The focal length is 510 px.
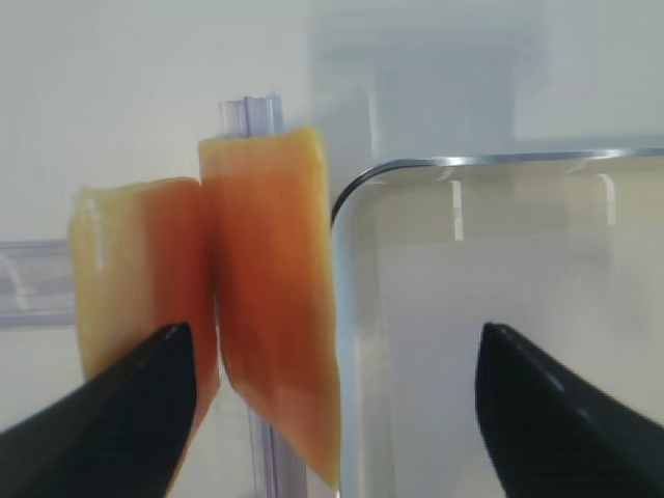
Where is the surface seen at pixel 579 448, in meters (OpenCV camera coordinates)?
(0.036, 0.033, 0.075)

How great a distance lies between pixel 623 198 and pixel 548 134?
0.037 m

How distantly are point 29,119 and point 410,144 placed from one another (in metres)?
0.141

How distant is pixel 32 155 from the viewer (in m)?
0.192

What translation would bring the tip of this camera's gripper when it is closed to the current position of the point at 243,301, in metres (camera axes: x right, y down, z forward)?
(-0.028, -0.005, 0.031)

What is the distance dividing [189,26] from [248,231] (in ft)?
0.283

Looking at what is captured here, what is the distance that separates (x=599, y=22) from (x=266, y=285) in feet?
0.478

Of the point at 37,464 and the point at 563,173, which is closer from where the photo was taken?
the point at 37,464

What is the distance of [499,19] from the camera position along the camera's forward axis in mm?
178

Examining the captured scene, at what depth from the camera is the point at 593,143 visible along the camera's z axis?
0.611ft

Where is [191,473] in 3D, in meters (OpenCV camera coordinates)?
(-0.061, 0.107, 0.221)

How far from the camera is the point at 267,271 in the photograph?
5.32 inches

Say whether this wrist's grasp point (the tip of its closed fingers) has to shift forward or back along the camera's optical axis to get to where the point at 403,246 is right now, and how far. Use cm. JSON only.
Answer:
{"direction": "forward", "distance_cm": 7.6}

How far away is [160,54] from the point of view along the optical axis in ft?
0.600

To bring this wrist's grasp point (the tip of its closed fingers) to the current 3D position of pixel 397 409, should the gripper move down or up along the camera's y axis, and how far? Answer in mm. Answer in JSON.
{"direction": "down", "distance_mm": 48}

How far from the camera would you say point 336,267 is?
0.199 metres

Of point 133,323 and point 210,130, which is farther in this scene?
point 210,130

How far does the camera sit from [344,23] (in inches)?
7.07

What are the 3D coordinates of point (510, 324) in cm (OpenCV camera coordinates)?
(7.0, 3.9, 20.2)

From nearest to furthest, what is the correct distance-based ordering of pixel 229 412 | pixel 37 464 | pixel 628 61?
1. pixel 37 464
2. pixel 628 61
3. pixel 229 412

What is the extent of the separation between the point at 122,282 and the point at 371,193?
10.5cm

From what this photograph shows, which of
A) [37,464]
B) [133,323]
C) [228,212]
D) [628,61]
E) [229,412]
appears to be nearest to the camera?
[37,464]

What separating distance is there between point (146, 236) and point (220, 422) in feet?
0.404

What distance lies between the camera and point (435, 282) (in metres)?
0.200

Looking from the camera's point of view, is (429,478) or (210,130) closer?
(210,130)

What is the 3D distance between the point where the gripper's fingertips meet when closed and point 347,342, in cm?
8.6

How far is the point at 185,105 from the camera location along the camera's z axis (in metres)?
0.186
